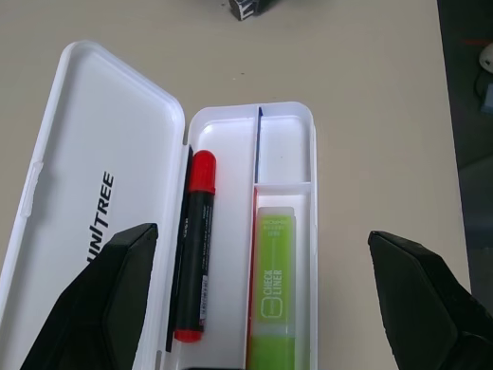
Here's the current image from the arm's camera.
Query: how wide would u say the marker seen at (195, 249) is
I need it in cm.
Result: around 1.6 cm
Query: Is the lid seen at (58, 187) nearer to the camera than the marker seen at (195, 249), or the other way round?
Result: the lid
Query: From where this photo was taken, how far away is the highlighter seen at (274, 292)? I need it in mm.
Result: around 215 mm
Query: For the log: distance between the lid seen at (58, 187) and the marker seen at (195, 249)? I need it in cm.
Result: around 8.4 cm
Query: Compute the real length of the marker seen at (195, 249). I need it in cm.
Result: around 12.5 cm
